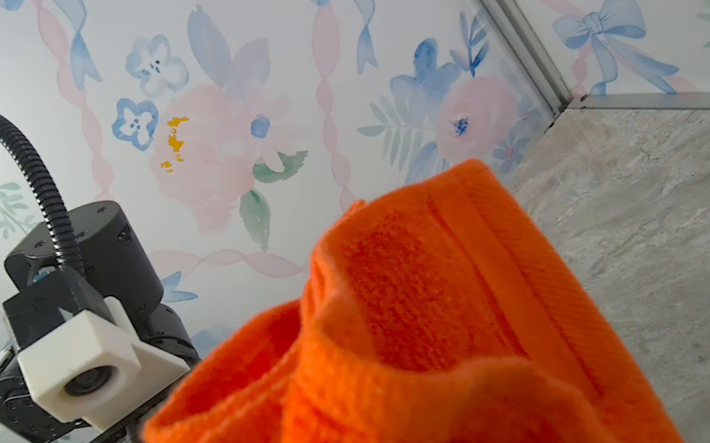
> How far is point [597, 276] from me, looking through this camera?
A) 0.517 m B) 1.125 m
A
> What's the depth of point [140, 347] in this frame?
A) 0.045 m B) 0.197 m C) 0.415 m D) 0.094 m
B
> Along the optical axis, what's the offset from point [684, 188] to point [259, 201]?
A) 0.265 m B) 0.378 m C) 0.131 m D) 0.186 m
D
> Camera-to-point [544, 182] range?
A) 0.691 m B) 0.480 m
A
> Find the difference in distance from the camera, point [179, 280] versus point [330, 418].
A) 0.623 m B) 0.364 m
A
